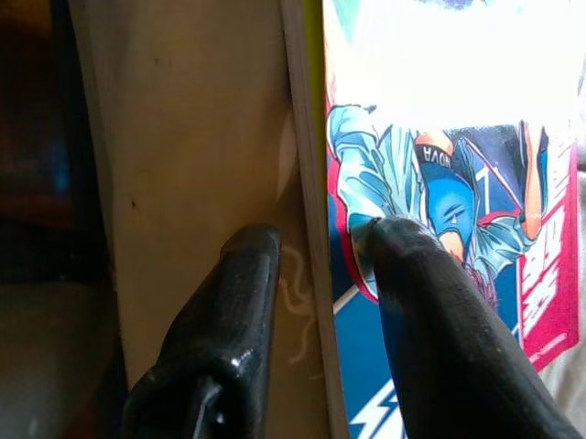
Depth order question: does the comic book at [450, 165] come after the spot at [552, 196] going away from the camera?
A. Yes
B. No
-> B. No
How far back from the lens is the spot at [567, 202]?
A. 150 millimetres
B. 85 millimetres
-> A. 150 millimetres
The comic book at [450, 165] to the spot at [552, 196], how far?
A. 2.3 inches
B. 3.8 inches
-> A. 2.3 inches
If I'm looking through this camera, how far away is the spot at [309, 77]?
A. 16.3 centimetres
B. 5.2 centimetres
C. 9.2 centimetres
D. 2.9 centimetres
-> C. 9.2 centimetres
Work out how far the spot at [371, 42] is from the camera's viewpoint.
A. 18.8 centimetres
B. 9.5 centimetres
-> B. 9.5 centimetres
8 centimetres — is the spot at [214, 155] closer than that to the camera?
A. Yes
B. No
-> B. No
